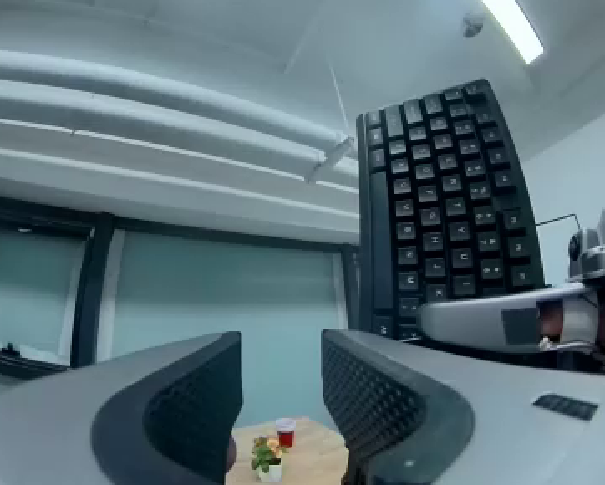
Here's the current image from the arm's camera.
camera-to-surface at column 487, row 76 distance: 1.86 m
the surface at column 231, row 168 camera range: 1.25 m
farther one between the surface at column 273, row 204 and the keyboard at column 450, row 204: The surface at column 273, row 204
